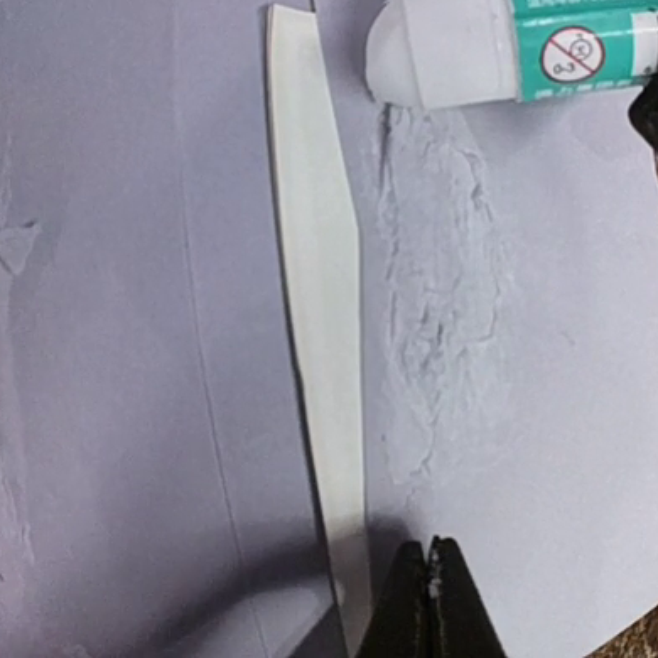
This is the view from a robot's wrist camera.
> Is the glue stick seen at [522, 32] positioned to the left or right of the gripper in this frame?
Looks like right.
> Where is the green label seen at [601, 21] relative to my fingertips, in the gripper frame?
You'd move 2.5 centimeters to the right, 8.7 centimeters up and 2.3 centimeters forward.
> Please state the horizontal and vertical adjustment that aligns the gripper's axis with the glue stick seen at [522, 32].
The in-plane displacement from the gripper axis to the glue stick seen at [522, 32] amounts to 1.3 centimeters to the right and 8.4 centimeters up.
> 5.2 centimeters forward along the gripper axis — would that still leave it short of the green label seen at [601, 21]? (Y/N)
N.
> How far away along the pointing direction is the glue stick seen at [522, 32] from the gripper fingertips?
It's 2.3 centimeters.
